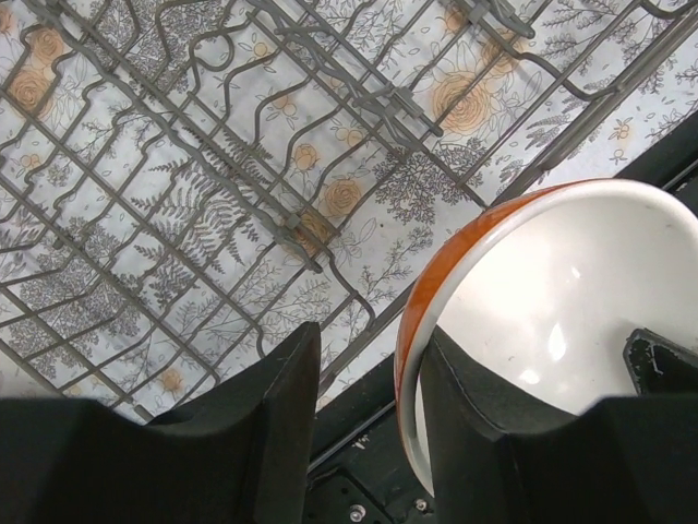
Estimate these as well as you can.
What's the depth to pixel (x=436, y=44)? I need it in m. 0.315 m.
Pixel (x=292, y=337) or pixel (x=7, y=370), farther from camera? Pixel (x=7, y=370).
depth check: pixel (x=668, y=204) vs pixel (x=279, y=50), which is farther Pixel (x=279, y=50).
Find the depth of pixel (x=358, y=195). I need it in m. 0.345 m.
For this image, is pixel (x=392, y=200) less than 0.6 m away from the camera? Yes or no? Yes.
